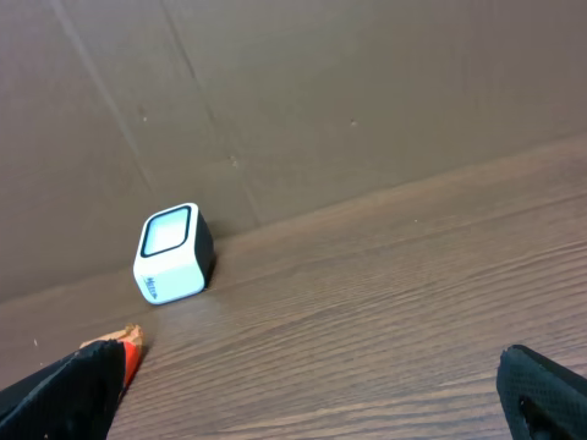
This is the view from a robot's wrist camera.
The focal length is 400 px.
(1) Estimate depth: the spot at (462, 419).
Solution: 26.0 cm
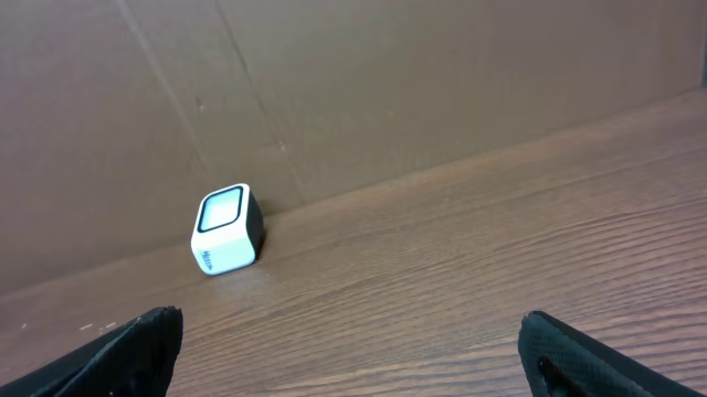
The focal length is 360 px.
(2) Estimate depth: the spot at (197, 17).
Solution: 54.0 cm
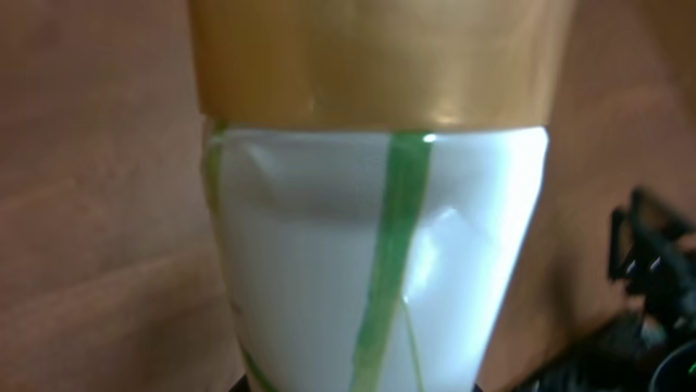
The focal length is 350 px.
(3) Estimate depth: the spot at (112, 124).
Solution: 43.2 cm
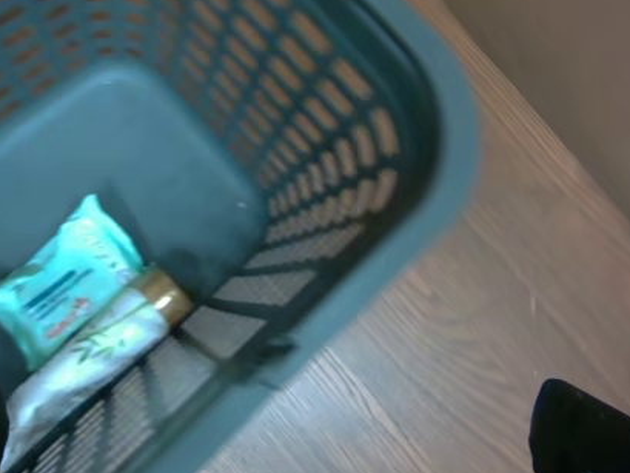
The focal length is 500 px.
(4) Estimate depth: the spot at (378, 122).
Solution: 28.0 cm
